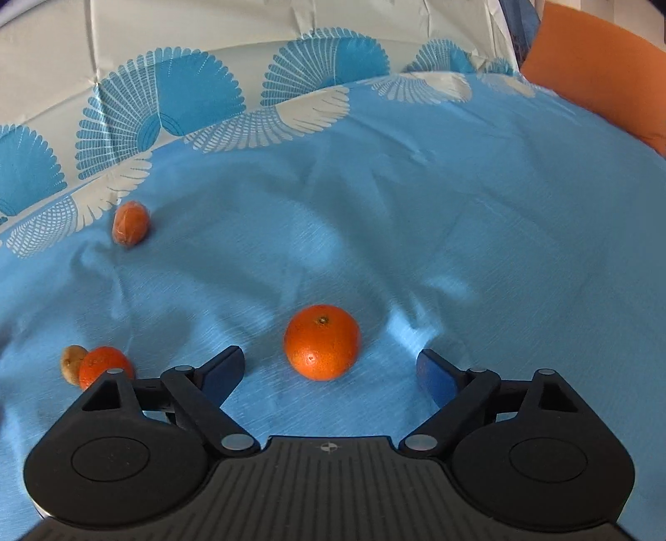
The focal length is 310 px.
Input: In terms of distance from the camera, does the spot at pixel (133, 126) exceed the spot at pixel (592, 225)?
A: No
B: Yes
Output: B
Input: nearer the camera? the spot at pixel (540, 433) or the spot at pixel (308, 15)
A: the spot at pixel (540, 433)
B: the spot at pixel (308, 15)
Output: A
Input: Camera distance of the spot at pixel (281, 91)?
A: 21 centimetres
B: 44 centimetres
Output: B
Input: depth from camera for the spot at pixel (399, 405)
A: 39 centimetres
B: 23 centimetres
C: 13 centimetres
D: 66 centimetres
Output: C
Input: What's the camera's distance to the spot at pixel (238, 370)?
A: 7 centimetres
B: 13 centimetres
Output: B
